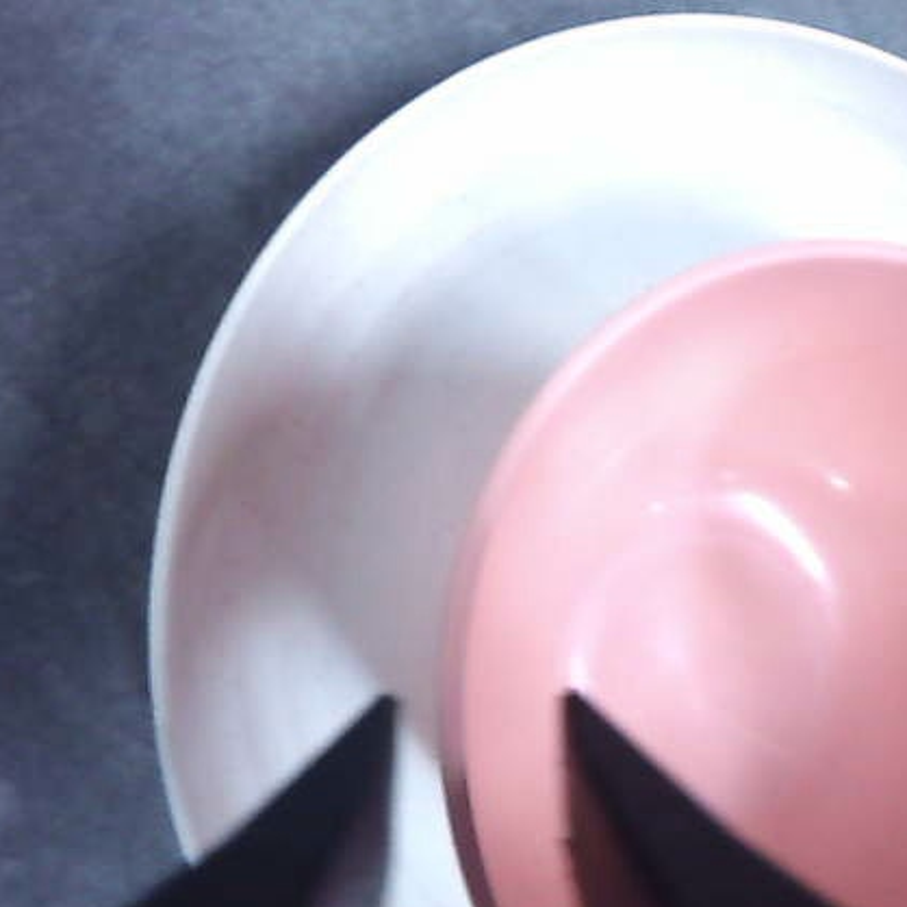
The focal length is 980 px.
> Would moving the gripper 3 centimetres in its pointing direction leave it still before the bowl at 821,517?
yes
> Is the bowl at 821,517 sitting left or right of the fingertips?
Right, judging by the image.
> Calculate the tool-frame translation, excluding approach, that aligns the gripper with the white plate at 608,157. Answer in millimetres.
It's 22 millimetres to the right and 64 millimetres up in the gripper's frame.
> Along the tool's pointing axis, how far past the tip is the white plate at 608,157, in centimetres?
Close to 8.1 centimetres.
